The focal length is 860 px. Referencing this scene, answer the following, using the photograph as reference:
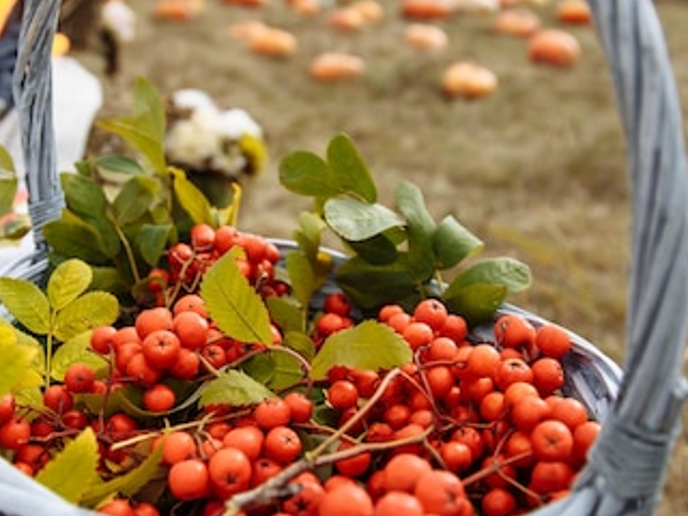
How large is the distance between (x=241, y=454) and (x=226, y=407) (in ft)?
0.40

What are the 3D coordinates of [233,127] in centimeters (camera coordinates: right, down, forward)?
(-23, -27, 177)

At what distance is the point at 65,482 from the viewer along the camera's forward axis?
0.56 m

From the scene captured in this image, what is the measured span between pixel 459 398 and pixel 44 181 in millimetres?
466

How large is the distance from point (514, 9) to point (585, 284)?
3469 mm

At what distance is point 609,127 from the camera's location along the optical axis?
3292 mm

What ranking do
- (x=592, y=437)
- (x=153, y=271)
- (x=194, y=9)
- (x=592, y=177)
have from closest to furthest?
(x=592, y=437)
(x=153, y=271)
(x=592, y=177)
(x=194, y=9)

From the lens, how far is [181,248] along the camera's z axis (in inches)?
32.8

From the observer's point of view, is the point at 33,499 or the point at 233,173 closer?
the point at 33,499

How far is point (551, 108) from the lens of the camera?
11.7 feet

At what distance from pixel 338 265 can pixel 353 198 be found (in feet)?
0.41

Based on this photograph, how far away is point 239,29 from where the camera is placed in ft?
14.2

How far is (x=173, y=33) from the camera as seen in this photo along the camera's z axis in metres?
4.21

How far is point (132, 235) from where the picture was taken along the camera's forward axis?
0.90 meters

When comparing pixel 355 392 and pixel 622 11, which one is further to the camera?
pixel 355 392

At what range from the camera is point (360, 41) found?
14.6 feet

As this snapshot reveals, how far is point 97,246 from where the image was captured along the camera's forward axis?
0.88 meters

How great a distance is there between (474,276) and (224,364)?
0.82 feet

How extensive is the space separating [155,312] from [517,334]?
31 centimetres

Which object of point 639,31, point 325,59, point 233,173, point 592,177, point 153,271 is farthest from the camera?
point 325,59

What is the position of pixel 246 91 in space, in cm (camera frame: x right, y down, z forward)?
(-40, -68, 352)

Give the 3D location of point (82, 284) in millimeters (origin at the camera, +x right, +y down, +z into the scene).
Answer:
(-220, 23, 718)
